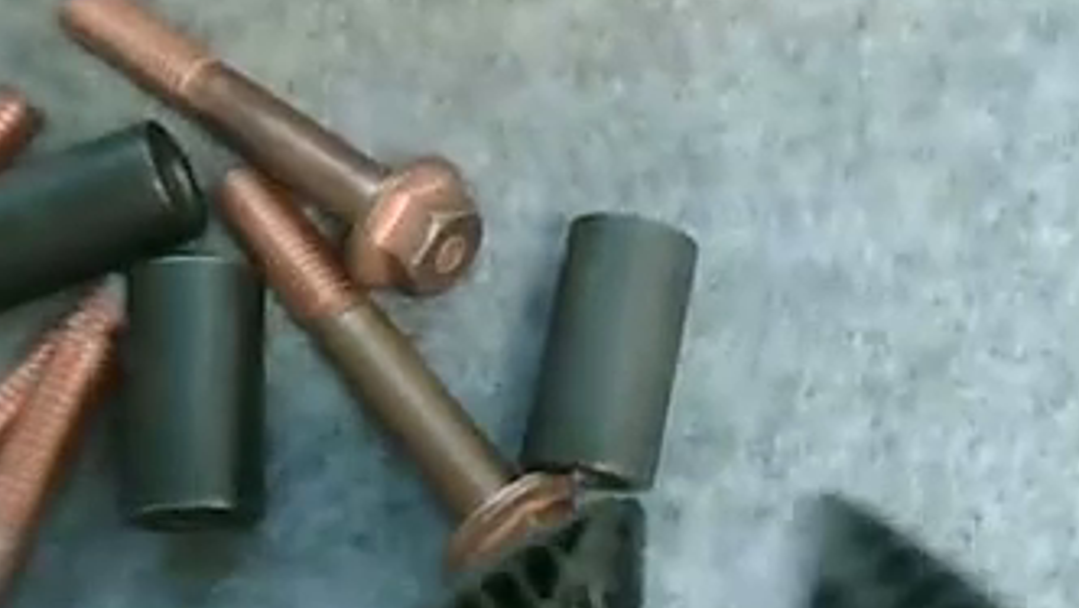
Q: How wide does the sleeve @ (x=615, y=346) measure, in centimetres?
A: roughly 1.7cm
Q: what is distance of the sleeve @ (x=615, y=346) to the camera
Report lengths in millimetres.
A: Somewhere near 187mm.
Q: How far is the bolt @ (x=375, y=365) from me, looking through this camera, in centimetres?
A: The bolt @ (x=375, y=365) sits about 19.4cm away.
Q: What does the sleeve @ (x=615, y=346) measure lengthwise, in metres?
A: Looks like 0.034m.
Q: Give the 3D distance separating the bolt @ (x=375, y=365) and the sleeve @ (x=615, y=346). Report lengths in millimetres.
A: They're about 33mm apart.
